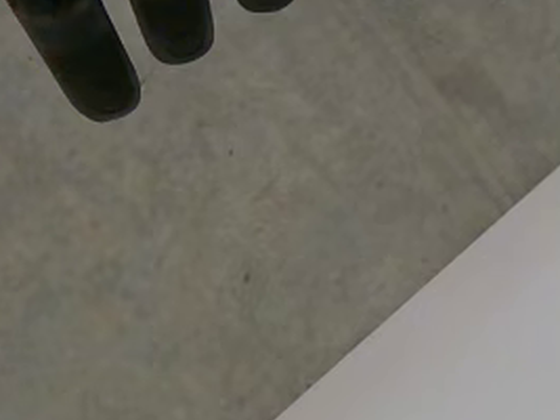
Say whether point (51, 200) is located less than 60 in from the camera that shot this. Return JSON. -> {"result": true}
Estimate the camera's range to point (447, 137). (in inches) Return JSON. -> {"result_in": 26.8}
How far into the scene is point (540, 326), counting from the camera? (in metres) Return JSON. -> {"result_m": 0.454}
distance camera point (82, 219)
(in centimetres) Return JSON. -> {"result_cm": 64.1}
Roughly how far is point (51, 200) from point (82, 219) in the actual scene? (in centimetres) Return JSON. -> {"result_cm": 2.5}
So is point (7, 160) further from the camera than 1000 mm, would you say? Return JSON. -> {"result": false}
